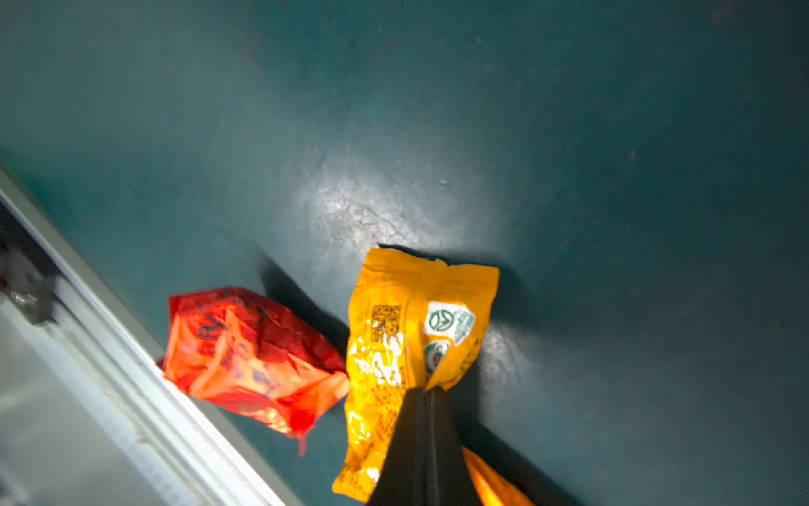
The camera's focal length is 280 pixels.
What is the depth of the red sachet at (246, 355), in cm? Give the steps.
Physical span ≈ 8.5 cm
Opposite edges: (170, 316), (336, 402)
Span in pixels = sqrt((336 - 170)^2 + (402 - 316)^2) = 187 px
Depth = focal length * physical span / span in pixels = 280 * 8.5 / 187 = 12.7 cm
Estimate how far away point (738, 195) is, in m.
0.085
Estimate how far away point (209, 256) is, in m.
0.166
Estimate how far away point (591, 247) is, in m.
0.101
